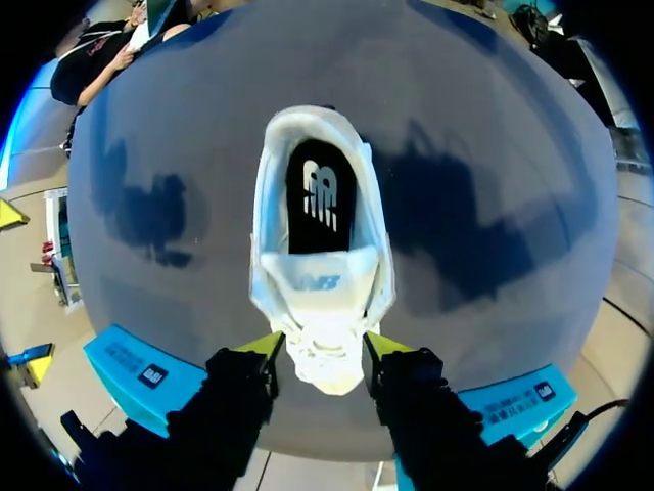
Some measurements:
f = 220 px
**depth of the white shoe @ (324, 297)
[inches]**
About 5.3 in

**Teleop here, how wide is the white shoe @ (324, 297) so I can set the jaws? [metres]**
About 0.091 m

